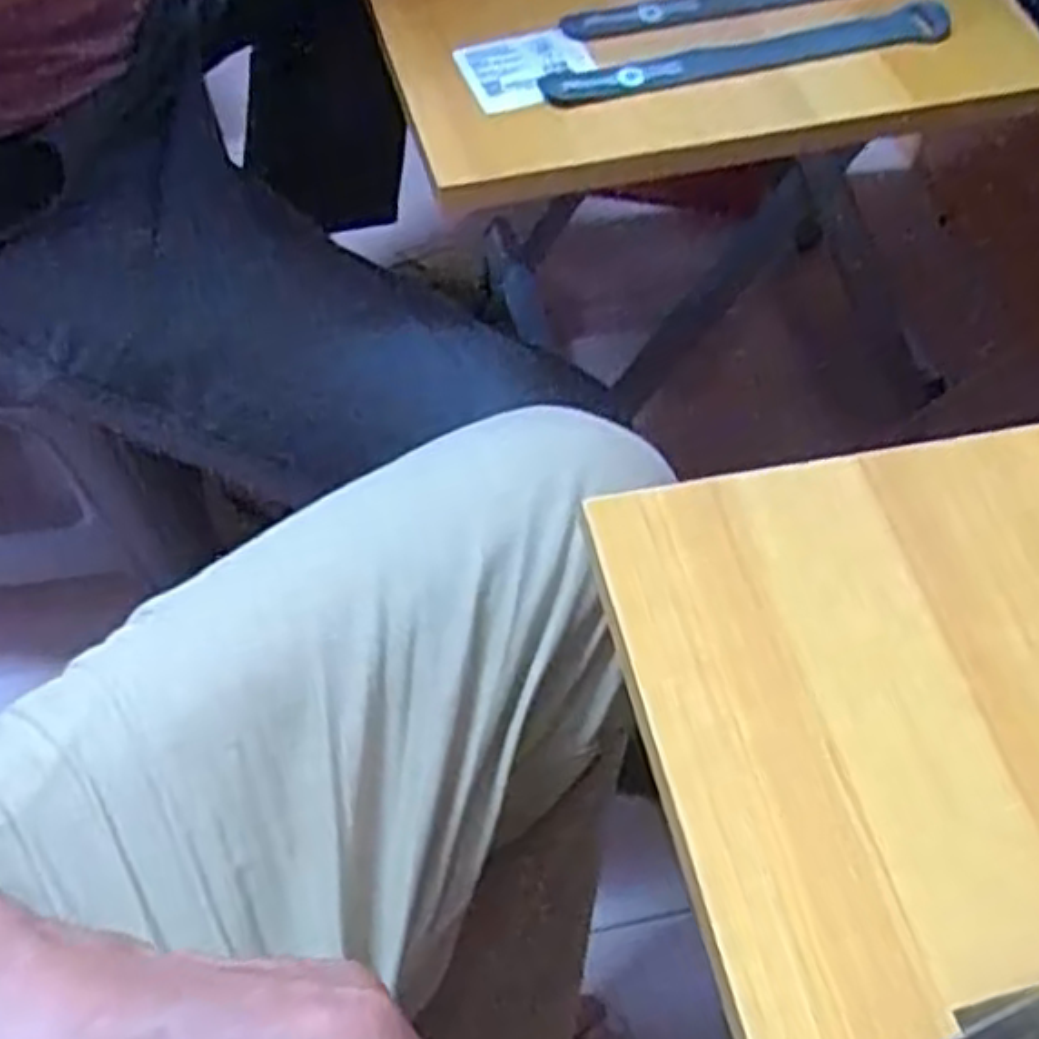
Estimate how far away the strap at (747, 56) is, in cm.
53.2
